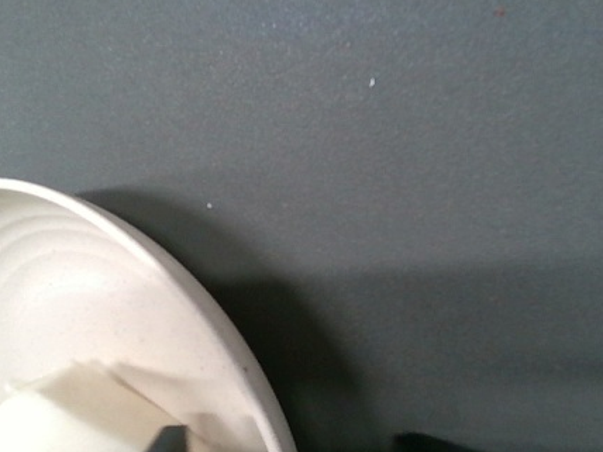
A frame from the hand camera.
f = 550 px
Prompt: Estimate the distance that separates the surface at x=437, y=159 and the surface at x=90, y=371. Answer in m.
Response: They're about 0.134 metres apart.

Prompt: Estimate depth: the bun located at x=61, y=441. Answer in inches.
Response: It's roughly 6.4 inches from the lens.

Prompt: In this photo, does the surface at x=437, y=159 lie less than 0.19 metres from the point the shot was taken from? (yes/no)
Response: Yes

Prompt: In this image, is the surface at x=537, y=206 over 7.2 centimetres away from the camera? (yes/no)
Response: Yes

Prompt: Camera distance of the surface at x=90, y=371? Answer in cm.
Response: The depth is 18.3 centimetres.

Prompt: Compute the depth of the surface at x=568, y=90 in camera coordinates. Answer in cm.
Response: About 11.3 centimetres from the camera.

